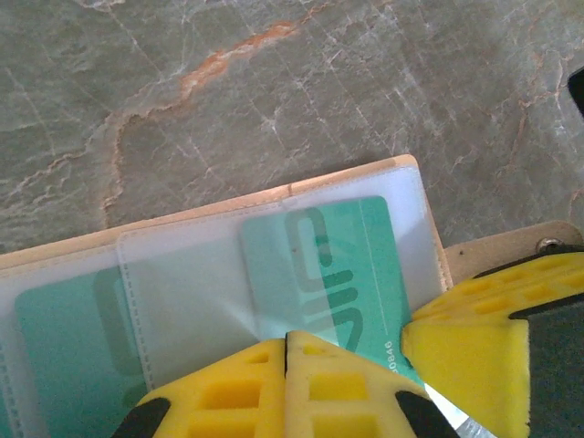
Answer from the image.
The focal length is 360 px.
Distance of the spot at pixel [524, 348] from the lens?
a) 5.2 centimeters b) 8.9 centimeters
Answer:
b
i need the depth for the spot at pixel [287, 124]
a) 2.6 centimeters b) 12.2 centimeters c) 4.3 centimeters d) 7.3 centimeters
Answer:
b
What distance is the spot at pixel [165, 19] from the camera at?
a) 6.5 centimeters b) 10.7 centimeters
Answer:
b
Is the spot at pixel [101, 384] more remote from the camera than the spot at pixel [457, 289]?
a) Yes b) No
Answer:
b
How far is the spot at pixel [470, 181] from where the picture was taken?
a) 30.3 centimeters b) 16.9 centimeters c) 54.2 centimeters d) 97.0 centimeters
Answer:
b
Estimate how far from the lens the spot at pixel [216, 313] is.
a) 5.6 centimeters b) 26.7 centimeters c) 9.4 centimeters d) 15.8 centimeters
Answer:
c
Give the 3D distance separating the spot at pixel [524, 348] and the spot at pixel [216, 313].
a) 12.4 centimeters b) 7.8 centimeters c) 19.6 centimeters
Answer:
b
